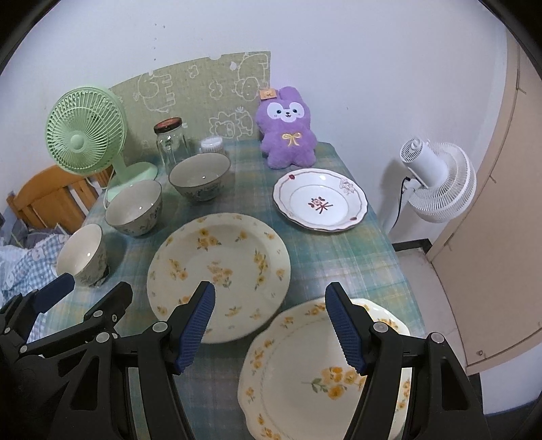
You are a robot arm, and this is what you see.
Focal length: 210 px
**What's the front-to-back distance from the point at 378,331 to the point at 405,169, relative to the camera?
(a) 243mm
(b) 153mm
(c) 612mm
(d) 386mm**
c

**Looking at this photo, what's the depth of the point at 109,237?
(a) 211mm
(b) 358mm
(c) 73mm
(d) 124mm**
b

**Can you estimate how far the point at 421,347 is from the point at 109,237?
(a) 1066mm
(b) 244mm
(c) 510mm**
c

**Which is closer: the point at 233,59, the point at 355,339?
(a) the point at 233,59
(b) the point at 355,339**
b

